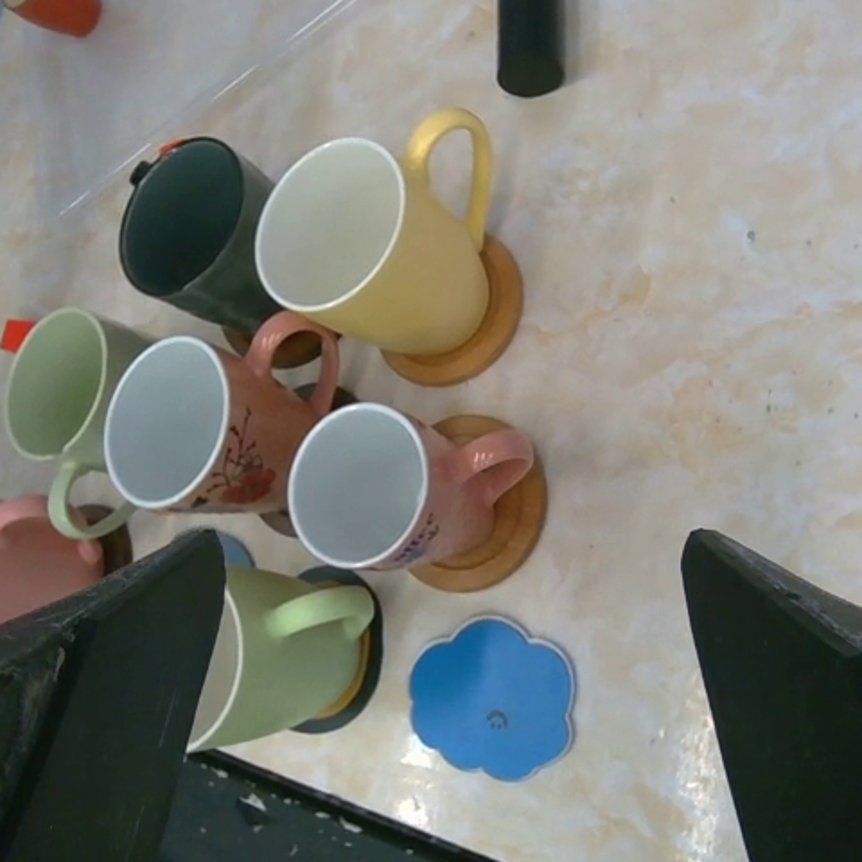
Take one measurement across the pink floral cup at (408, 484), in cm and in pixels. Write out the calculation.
Real size: about 5.9 cm
Edge pixels: (393, 568), (420, 423)
Apparent size = sqrt((420 - 393)^2 + (568 - 423)^2) = 147 px
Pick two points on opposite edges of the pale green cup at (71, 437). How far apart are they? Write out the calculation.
Real size: about 12.3 cm
Edge pixels: (62, 533), (84, 311)
Apparent size = sqrt((84 - 62)^2 + (533 - 311)^2) = 223 px
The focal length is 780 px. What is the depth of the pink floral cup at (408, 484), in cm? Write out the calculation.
Distance = focal length * real size / apparent size = 780 * 5.9 / 147 = 31.3 cm
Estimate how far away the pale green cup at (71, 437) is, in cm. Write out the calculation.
Distance = focal length * real size / apparent size = 780 * 12.3 / 223 = 43.0 cm
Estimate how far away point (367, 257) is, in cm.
38.8
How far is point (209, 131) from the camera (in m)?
0.56
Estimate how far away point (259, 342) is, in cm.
36.6
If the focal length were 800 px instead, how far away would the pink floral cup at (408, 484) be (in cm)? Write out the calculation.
Distance = focal length * real size / apparent size = 800 * 5.9 / 147 = 32.1 cm
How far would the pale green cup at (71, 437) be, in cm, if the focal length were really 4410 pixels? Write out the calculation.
Distance = focal length * real size / apparent size = 4410 * 12.3 / 223 = 243.2 cm
